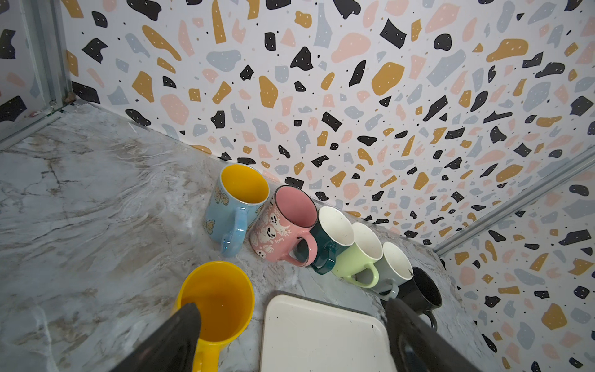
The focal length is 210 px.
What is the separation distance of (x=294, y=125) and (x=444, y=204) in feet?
1.86

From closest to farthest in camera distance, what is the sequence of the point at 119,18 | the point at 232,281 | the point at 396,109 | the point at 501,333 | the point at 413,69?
1. the point at 232,281
2. the point at 119,18
3. the point at 413,69
4. the point at 396,109
5. the point at 501,333

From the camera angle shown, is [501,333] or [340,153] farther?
[501,333]

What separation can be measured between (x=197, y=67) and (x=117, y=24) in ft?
0.44

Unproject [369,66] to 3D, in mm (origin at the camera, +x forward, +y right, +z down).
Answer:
(426, 155, -248)

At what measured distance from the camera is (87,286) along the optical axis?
0.25 meters

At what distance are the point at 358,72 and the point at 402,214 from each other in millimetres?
482

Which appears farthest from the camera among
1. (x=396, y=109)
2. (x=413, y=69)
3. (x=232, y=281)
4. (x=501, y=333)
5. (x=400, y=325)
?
(x=501, y=333)

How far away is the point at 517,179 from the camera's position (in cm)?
63.5

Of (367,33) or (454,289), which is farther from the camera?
(454,289)

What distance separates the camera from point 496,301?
65.9 cm

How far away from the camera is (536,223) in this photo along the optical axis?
63.9cm

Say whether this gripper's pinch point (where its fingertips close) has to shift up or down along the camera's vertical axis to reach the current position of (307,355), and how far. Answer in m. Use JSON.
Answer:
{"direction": "down", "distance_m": 0.184}

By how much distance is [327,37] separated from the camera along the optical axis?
0.39 meters

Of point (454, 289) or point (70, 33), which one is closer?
point (70, 33)

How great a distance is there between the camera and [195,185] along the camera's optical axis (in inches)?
16.91

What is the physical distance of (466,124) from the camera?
51.7cm

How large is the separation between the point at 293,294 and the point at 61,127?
49.5 cm

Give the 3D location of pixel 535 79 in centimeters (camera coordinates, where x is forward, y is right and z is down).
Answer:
(45.7, 53.0, -23.9)

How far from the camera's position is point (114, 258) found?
285mm

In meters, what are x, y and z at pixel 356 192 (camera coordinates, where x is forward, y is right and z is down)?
(0.648, 0.193, -0.009)

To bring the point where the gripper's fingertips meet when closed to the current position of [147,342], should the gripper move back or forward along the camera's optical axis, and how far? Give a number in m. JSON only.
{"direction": "back", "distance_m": 0.024}

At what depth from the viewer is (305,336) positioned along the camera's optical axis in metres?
0.35

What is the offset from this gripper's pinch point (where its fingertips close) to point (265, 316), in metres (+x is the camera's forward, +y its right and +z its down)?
(0.235, -0.044, 0.127)

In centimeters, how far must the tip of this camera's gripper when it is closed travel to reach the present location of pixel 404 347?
4.5

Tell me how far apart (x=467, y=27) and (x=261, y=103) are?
41.8 cm

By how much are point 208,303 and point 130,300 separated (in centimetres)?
9.4
